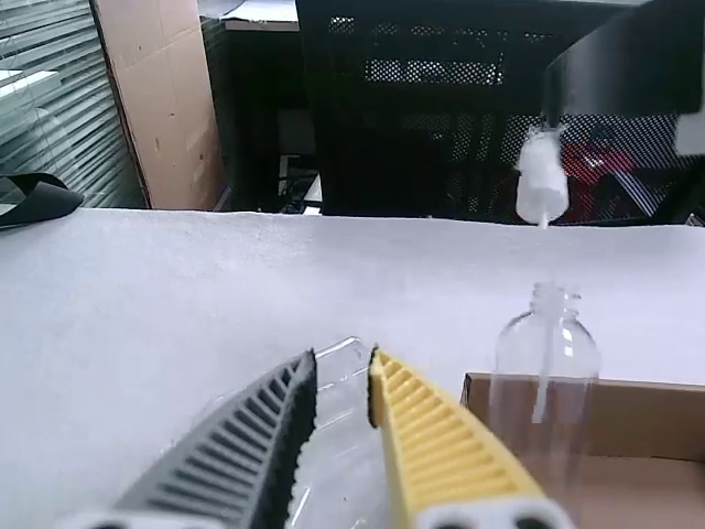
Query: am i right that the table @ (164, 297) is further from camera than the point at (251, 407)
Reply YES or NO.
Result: YES
